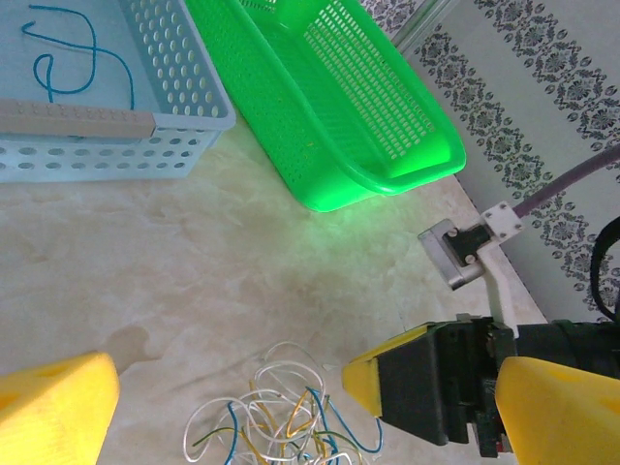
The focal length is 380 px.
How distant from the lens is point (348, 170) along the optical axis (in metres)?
0.310

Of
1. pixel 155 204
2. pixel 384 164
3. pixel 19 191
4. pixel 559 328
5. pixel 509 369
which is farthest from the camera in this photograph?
pixel 384 164

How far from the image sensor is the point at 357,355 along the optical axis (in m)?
0.340

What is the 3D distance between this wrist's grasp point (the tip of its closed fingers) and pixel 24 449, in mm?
57

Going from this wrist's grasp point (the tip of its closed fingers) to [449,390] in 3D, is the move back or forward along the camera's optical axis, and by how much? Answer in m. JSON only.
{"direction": "forward", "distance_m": 0.112}

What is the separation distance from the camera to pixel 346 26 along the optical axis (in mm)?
537

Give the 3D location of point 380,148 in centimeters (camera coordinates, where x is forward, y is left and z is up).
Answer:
(53.4, -10.7, 12.2)

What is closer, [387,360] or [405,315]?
[387,360]

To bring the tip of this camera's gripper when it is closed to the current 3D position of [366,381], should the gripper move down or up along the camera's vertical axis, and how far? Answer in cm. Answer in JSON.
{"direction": "down", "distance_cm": 5.1}

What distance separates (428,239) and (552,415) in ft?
0.549

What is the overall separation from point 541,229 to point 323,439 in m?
0.560

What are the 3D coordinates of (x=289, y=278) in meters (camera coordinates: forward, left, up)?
(0.340, 0.013, -0.038)

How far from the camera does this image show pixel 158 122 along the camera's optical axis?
235mm

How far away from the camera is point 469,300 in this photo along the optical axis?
0.487 meters

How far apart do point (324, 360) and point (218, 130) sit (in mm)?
200

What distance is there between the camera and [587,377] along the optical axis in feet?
0.258

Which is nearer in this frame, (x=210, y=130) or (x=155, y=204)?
(x=210, y=130)

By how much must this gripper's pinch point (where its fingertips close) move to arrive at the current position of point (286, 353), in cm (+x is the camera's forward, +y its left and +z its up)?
(20.7, 1.4, -5.8)

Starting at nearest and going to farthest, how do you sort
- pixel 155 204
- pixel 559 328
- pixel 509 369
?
pixel 509 369
pixel 559 328
pixel 155 204

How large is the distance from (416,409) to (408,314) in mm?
207

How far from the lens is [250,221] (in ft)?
1.145

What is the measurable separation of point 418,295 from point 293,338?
18.6cm

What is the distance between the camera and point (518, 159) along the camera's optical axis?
661 millimetres

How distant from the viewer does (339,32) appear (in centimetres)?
54.3

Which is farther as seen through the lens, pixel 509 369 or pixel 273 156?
pixel 273 156

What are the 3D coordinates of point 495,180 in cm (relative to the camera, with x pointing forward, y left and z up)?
(69.3, -35.1, 10.1)

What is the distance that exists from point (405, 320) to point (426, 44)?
61.6 cm
